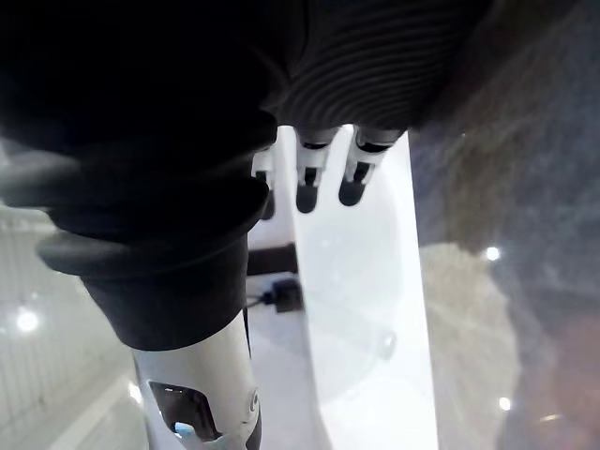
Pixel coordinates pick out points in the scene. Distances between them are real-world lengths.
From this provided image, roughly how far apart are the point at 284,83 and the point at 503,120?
5.0 cm

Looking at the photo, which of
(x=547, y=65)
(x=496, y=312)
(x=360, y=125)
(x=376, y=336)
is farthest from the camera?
(x=376, y=336)

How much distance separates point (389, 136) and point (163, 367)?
0.113m

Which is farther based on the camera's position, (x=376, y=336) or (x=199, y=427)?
(x=376, y=336)

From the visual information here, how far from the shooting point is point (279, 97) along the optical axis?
61mm

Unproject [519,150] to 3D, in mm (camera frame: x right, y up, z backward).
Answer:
(49, 18, -61)

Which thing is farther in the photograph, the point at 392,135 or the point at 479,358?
the point at 392,135

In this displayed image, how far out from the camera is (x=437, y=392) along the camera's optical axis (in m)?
0.089

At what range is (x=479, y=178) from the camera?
0.073m

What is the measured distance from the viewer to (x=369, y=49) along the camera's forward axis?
6.7cm

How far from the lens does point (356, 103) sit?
88 mm

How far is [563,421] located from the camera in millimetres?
66

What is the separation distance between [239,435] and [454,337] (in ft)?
0.237

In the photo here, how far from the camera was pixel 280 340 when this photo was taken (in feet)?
1.664

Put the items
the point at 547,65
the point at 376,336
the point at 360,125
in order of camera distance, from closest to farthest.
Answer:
1. the point at 547,65
2. the point at 360,125
3. the point at 376,336

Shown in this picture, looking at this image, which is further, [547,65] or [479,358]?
[479,358]

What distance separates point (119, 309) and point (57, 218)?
2.5 centimetres

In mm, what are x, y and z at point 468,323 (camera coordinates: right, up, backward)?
(55, -27, -88)

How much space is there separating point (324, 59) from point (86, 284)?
78 millimetres

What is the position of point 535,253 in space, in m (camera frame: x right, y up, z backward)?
(0.054, -0.004, -0.062)

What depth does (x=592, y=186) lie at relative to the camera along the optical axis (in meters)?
0.048

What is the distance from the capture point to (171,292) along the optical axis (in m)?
0.066

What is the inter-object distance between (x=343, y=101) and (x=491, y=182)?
47mm
